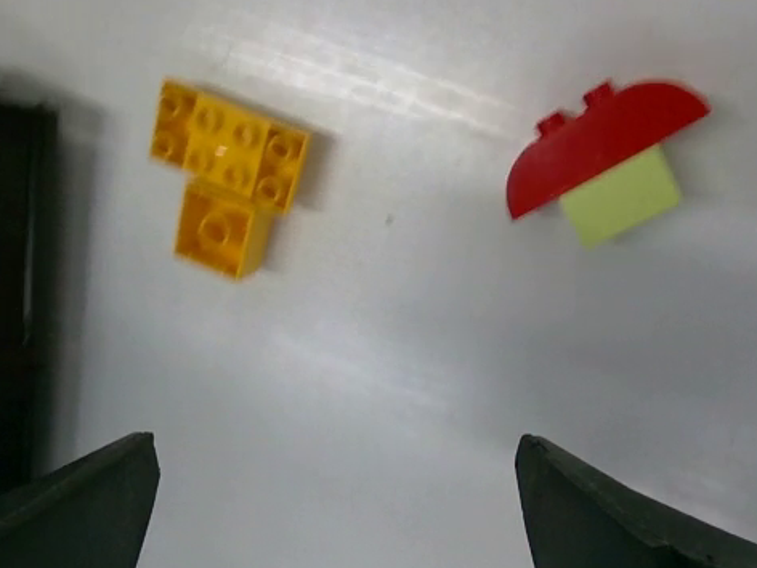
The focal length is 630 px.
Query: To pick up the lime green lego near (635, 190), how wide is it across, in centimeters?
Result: 1.9 cm.
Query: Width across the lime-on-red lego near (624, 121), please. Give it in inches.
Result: 0.7 in.
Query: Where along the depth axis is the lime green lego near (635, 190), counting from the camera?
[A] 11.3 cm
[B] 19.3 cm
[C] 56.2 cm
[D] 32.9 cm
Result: B
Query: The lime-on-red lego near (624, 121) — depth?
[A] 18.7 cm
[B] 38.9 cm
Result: A
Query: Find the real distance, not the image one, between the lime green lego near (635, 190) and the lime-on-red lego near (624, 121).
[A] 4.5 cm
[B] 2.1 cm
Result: B
